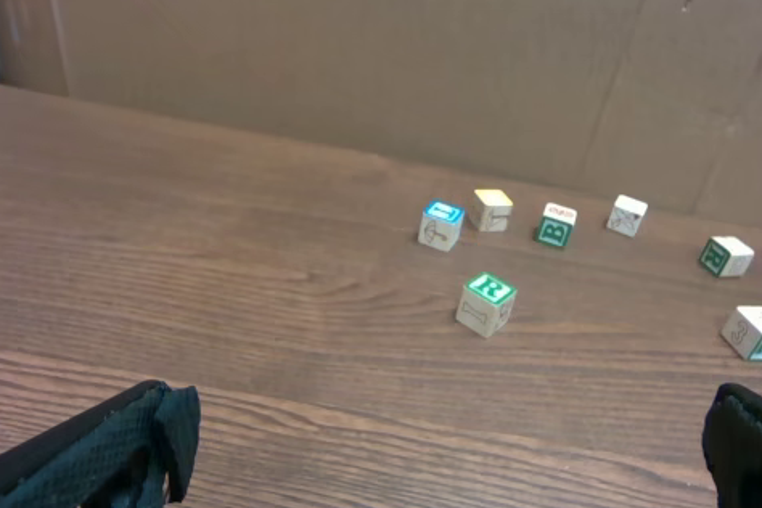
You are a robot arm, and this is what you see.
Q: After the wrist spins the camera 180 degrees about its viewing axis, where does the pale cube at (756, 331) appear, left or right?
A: Left.
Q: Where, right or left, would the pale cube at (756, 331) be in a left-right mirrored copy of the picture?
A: Left.
